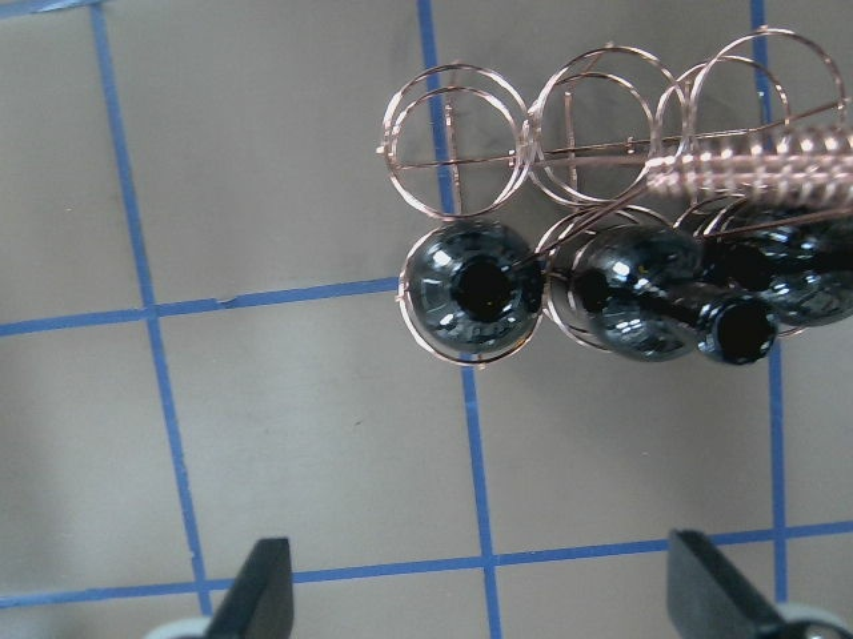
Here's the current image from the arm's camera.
**Question:** lateral/vertical alignment correction for the bottle located at (627,265)
Options: right by 8.7 cm; up by 7.2 cm | right by 8.7 cm; down by 7.2 cm | left by 8.7 cm; down by 7.2 cm | left by 8.7 cm; up by 7.2 cm
**Answer:** right by 8.7 cm; up by 7.2 cm

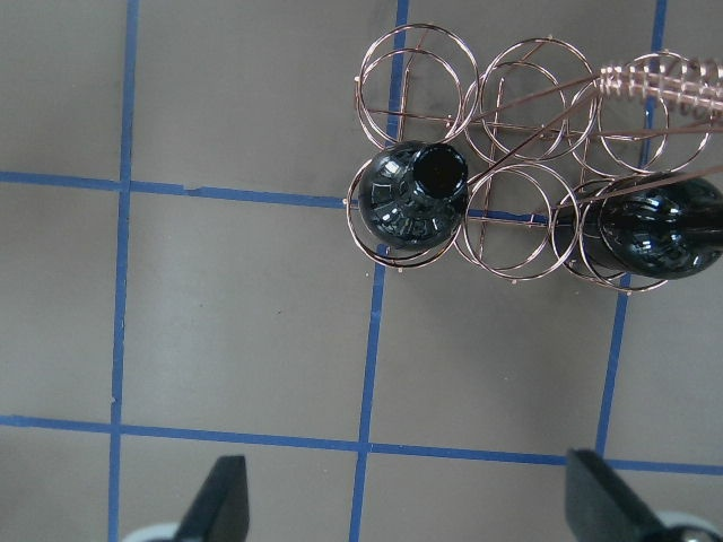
**Question:** lateral/vertical alignment correction for the bottle located at (661,232)
Options: left by 17.6 cm; up by 6.7 cm | right by 17.6 cm; up by 6.7 cm | left by 17.6 cm; down by 6.7 cm | right by 17.6 cm; down by 6.7 cm
**Answer:** right by 17.6 cm; up by 6.7 cm

